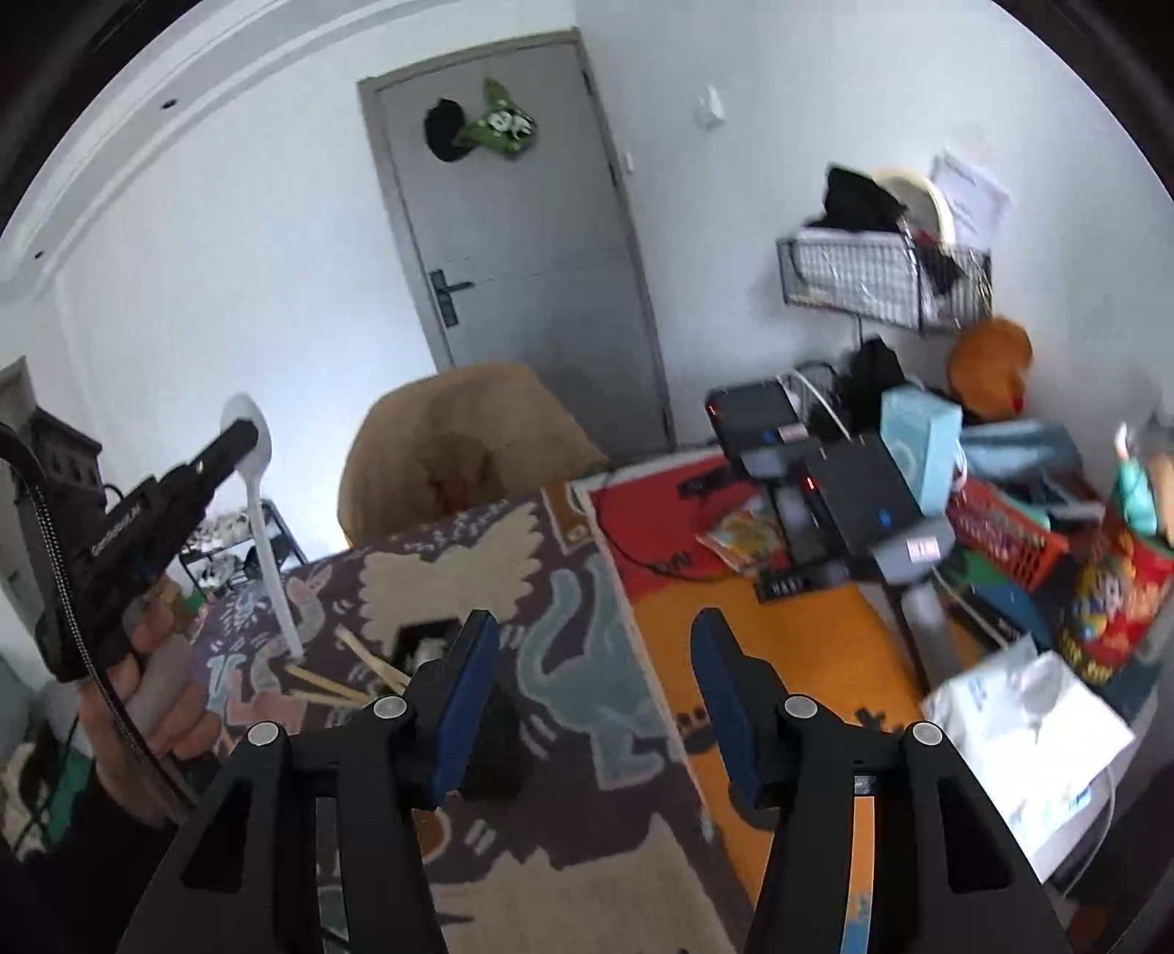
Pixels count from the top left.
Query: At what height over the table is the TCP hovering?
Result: I'd estimate 196 millimeters.
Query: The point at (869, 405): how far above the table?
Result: Its height is 108 millimeters.
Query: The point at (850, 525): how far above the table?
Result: Its height is 104 millimeters.
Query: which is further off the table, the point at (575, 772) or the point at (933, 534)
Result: It's the point at (933, 534).
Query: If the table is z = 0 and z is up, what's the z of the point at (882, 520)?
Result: Its height is 101 millimeters.
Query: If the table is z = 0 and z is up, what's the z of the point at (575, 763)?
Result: It's 0 millimeters up.
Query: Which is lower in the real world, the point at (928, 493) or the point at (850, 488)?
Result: The point at (928, 493) is lower.
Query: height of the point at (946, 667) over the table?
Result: It's 40 millimeters up.
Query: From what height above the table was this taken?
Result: It's 294 millimeters up.
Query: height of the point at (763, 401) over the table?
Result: It's 123 millimeters up.
